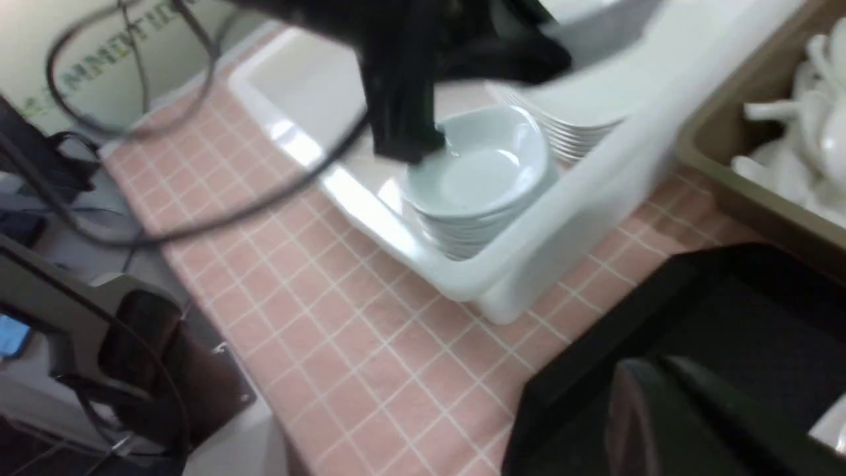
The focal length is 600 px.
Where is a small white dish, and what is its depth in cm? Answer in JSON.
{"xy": [480, 176], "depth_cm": 49.3}
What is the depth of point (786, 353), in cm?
45.8
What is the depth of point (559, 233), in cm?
47.8
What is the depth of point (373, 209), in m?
0.464
